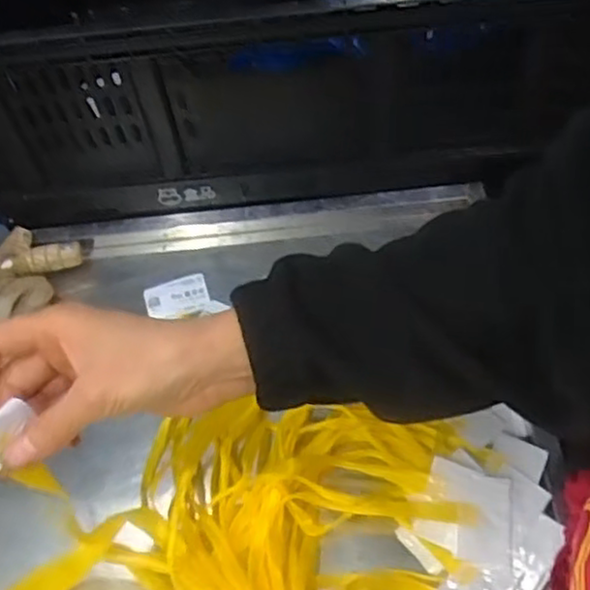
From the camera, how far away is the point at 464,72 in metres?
0.590

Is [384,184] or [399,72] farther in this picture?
[384,184]

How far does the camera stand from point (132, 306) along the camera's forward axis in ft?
2.441

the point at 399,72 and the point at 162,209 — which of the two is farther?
the point at 162,209

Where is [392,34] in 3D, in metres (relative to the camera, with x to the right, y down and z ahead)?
(0.080, -0.213, 0.546)

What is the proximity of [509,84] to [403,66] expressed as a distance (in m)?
0.103

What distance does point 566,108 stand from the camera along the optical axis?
63.3cm

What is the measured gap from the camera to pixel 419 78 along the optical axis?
1.956 feet

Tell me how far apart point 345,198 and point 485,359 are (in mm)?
370

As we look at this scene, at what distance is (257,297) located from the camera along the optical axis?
1.297ft

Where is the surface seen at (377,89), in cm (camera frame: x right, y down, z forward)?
(7.4, -18.5, 60.6)

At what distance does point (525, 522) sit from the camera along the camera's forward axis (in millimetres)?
536

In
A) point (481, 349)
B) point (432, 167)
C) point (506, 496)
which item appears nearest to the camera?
point (481, 349)

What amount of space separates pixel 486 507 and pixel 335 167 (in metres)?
0.340

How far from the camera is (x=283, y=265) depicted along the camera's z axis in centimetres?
40.3

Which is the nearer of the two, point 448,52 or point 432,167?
point 448,52

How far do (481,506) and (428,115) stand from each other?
1.125 feet

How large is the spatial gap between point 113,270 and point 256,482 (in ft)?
0.957

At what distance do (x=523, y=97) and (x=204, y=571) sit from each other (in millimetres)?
479

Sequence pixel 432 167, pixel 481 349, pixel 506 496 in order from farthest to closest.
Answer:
pixel 432 167, pixel 506 496, pixel 481 349

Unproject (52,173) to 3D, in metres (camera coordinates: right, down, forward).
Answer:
(-0.234, -0.118, 0.666)

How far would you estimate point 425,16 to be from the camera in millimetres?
533

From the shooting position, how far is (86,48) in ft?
1.772
